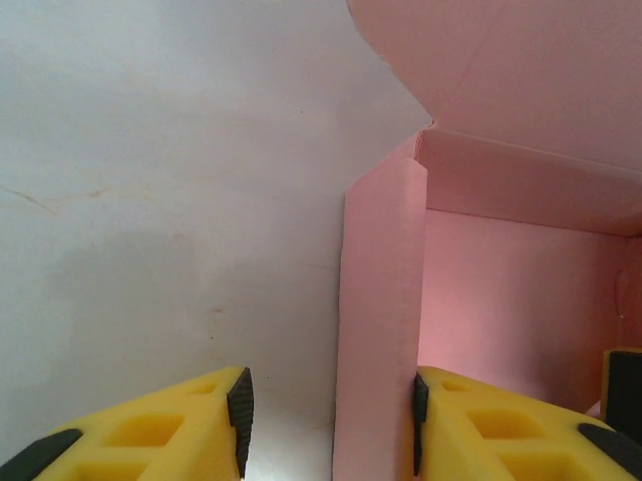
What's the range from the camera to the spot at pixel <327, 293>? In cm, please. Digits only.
12.0
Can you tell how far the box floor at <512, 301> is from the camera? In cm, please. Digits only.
15.2
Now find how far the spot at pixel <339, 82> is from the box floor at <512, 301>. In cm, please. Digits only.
10.4
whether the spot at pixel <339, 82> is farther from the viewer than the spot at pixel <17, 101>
Yes
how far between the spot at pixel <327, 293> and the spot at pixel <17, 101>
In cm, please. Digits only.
9.2
